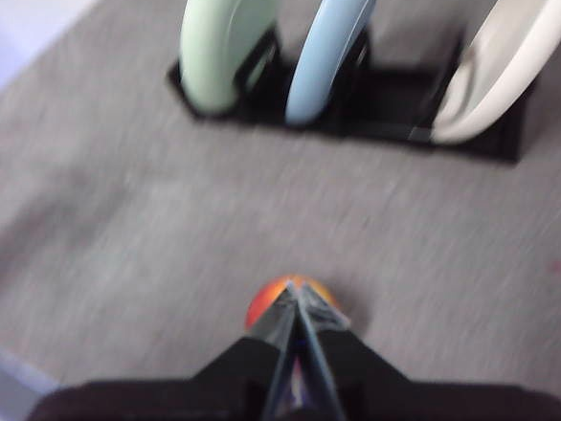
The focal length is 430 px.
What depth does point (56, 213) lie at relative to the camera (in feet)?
1.858

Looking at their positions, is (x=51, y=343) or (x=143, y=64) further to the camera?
(x=143, y=64)

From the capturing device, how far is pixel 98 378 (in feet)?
1.347

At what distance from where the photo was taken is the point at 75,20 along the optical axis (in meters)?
0.924

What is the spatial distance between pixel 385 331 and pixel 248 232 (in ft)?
0.575

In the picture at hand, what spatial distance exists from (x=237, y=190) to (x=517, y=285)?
0.970 ft

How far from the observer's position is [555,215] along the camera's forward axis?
0.364m

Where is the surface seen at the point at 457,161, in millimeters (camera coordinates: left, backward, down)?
(-177, -427, -49)

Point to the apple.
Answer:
(262,302)

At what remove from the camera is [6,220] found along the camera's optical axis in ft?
1.931

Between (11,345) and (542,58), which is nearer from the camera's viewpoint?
(542,58)

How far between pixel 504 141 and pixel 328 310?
0.359m

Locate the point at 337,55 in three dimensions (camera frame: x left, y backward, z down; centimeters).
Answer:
(-5.1, -38.3, -13.7)

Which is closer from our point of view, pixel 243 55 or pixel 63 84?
pixel 243 55

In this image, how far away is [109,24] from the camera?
0.864 metres

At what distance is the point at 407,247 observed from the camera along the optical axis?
39.0cm

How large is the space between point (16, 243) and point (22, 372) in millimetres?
181

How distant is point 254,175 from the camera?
0.501 meters
